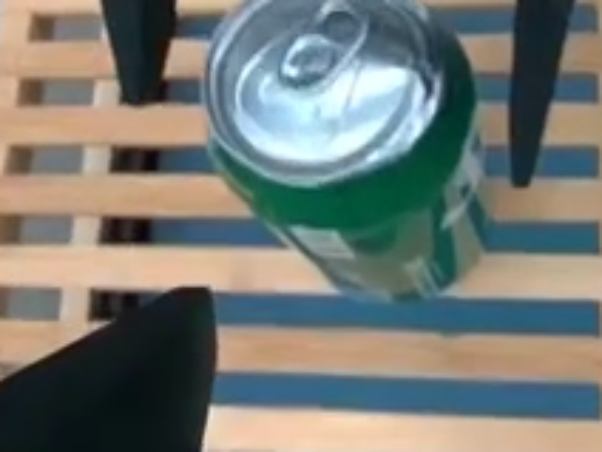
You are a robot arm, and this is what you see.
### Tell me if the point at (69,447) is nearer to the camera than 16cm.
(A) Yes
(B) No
A

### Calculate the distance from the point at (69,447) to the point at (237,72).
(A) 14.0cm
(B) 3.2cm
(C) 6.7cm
A

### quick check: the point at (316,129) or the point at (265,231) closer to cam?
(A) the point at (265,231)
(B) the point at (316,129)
B

